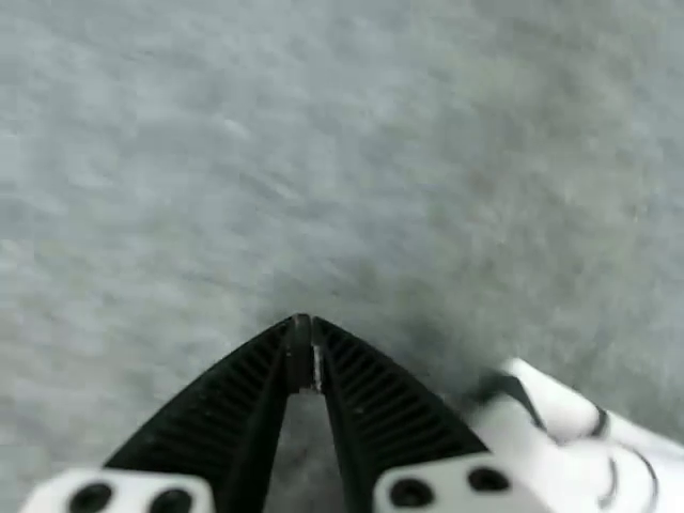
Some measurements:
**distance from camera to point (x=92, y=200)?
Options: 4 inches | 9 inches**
4 inches

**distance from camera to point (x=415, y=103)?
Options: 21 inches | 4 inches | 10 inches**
4 inches

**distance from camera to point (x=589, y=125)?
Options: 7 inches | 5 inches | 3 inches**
5 inches

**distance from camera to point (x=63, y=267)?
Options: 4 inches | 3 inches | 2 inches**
4 inches

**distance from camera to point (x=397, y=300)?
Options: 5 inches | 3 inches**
5 inches

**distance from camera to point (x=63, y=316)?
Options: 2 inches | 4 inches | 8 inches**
4 inches

